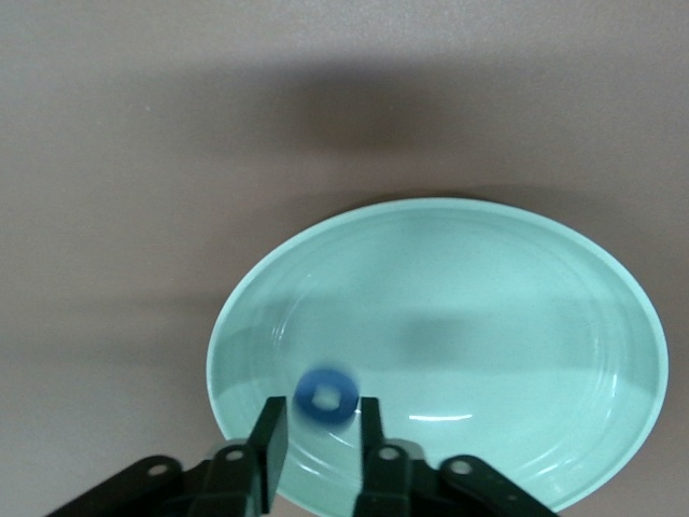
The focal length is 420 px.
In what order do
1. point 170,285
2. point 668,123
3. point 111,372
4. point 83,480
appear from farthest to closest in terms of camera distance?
point 83,480
point 111,372
point 170,285
point 668,123

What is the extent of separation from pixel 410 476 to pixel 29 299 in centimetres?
20.5

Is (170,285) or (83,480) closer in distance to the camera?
(170,285)

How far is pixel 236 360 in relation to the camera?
19.0 cm

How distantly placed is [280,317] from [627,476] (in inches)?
8.53

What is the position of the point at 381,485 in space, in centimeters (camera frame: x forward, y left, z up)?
(9.9, -0.8, -5.3)

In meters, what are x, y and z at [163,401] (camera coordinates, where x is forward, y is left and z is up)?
(0.233, 0.104, -0.078)

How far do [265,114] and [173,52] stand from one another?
38 millimetres

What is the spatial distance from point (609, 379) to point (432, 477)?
0.120m

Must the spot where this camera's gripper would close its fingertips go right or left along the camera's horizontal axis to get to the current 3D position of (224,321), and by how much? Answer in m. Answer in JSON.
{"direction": "left", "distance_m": 0.040}

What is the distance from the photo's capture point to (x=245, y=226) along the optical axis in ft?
0.589

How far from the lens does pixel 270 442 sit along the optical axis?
132 mm

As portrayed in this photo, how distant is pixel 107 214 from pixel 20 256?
5.4 centimetres

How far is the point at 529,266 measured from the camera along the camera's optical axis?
17.0 cm

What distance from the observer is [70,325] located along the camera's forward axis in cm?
21.3

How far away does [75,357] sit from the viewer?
22.3 centimetres

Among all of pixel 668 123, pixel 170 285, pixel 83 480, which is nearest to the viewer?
pixel 668 123

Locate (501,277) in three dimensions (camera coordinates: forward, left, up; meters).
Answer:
(0.176, -0.065, -0.006)

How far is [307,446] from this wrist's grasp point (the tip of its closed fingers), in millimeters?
72

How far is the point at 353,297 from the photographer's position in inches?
7.32

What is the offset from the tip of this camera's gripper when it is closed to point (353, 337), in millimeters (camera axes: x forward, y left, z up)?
(32, -13, 27)

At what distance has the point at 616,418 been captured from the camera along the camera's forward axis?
0.622 ft

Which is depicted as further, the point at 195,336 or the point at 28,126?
the point at 195,336

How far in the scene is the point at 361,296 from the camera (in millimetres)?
185

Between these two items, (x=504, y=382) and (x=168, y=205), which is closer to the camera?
(x=168, y=205)

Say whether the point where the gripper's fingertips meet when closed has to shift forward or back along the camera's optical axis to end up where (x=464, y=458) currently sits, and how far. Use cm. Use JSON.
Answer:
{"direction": "back", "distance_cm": 5.4}

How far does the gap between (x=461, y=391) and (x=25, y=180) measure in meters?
0.221
